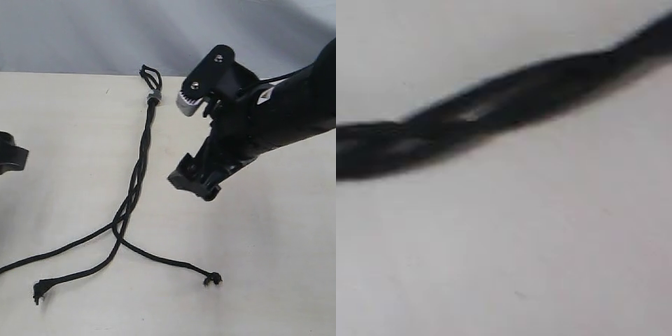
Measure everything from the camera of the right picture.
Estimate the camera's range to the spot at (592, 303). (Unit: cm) 28.3 centimeters
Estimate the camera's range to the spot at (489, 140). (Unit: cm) 29.8 centimeters
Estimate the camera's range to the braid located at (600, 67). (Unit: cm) 30.7 centimeters
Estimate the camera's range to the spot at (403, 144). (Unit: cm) 29.0 centimeters
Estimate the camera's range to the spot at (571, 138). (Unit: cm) 30.4 centimeters
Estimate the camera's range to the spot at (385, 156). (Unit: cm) 28.5 centimeters
